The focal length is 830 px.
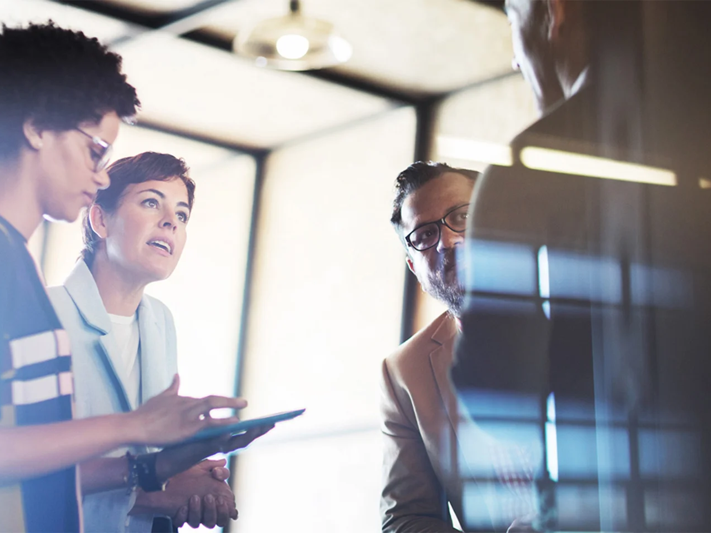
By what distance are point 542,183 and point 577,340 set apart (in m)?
0.30

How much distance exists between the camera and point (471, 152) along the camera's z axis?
1800mm

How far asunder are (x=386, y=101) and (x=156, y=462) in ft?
2.95

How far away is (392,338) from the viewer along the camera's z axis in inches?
69.2

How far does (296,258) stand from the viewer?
1723 millimetres

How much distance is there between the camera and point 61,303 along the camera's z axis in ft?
4.70

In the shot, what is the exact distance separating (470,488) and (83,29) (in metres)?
1.17

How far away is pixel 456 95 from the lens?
1834mm

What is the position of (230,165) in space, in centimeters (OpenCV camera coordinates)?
(-25, -21, 169)

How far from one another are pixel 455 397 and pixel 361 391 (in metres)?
0.19

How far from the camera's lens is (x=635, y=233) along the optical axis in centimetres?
139

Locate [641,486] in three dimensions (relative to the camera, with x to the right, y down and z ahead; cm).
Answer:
(45, 35, 131)

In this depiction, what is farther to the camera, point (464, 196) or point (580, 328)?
point (464, 196)

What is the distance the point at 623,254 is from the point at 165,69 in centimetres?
95

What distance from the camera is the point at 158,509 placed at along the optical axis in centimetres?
144

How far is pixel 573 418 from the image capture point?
57.0 inches

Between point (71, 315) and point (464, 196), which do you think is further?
point (464, 196)

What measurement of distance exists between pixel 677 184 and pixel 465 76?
648 mm

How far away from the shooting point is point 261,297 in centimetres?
168

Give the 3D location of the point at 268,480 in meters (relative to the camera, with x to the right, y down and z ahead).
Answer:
(-0.16, 0.40, 1.56)

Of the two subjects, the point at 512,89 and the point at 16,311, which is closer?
the point at 16,311
